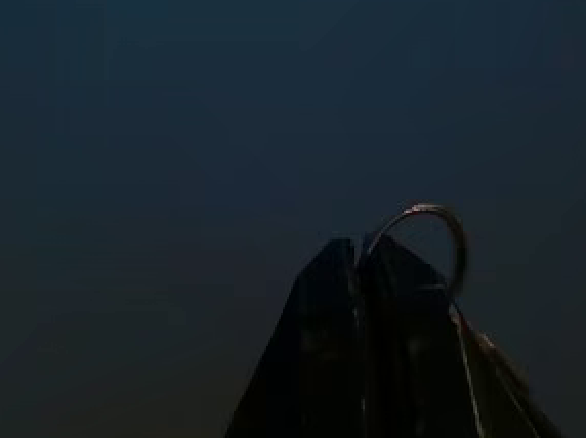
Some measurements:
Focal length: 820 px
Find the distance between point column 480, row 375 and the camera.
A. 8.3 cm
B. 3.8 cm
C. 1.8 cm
A.
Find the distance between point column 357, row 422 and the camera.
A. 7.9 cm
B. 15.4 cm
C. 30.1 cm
A.
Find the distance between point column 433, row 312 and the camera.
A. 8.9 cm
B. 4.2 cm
A.
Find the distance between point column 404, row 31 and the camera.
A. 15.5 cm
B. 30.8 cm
B.
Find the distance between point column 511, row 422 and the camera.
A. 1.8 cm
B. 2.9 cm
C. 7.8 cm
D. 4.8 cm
C.
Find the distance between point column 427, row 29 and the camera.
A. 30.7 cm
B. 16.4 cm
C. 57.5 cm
A.
